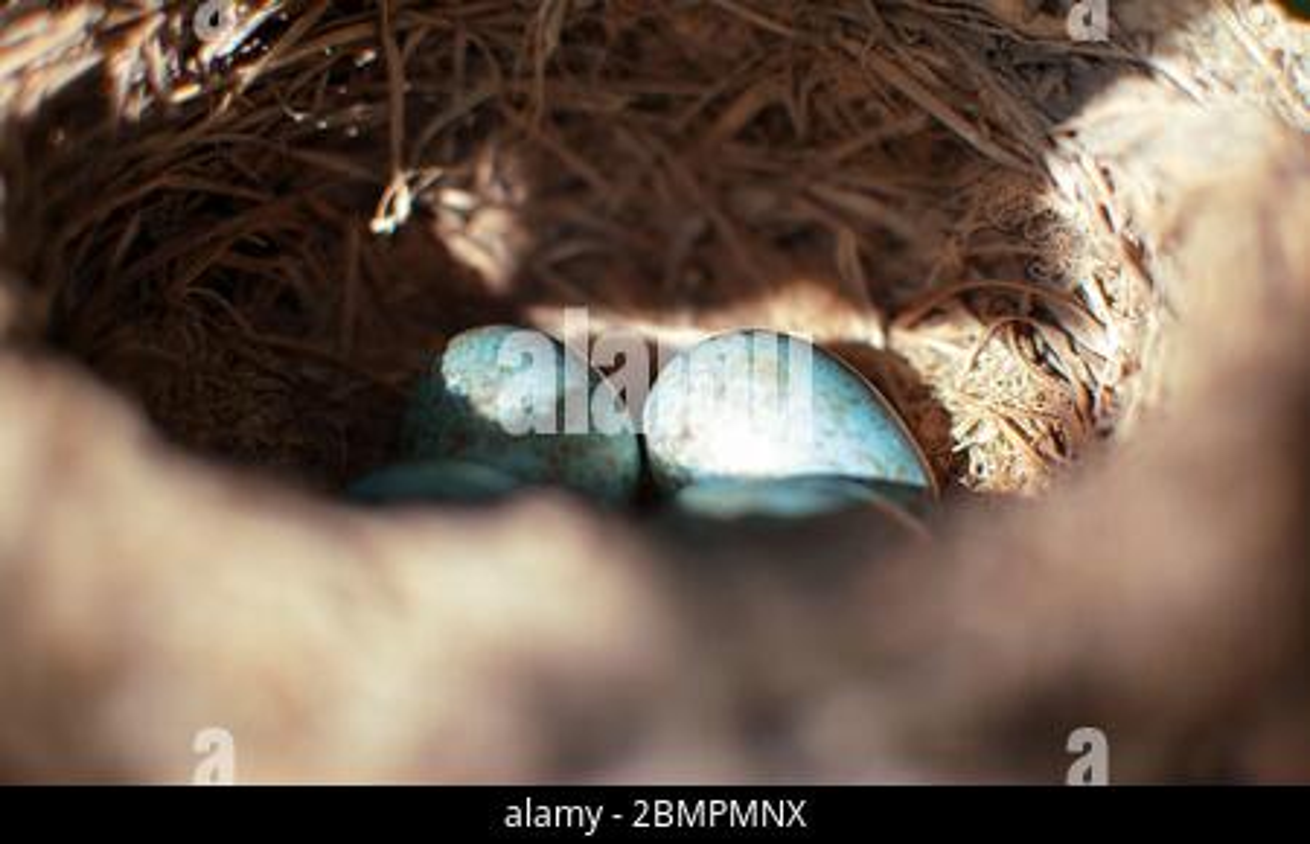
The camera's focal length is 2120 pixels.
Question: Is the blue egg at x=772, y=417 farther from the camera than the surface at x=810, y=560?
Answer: yes

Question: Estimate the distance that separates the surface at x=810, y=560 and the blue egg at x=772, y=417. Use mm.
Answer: 33

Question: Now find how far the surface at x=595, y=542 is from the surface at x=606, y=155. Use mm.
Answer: 83

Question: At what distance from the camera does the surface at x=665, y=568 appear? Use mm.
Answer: 170

